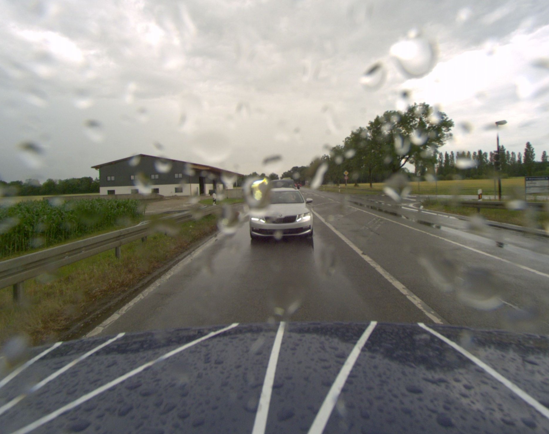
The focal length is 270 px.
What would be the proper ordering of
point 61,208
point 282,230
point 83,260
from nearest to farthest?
point 83,260 < point 282,230 < point 61,208

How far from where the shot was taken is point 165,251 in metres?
6.56

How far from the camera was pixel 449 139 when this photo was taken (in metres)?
36.4

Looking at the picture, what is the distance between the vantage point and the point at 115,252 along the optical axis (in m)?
5.33

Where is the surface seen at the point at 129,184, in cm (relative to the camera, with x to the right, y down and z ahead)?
(-3540, -820, 6661)

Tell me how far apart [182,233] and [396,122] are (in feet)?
118

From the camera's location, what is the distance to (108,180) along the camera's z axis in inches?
2607

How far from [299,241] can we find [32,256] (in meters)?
9.75

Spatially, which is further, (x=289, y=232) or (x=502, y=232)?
(x=502, y=232)

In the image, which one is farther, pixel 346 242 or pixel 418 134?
pixel 418 134

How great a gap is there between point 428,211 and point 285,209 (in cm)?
1049

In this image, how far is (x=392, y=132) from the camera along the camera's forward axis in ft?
118

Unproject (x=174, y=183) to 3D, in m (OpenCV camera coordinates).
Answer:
(-24.19, -8.42, 65.78)

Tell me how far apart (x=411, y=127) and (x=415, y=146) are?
20.6ft

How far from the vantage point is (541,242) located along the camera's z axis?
8.90 metres

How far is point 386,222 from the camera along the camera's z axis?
1064cm

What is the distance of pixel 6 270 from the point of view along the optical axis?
29.1 feet

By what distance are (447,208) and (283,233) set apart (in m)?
12.2

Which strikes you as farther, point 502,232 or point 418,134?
point 418,134

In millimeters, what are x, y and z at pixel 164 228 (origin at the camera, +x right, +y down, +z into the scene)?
(-2953, 278, 7457)

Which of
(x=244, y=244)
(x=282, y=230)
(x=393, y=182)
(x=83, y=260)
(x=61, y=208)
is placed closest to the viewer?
(x=83, y=260)

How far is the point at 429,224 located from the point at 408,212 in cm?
444

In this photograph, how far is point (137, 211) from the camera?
60.3 feet
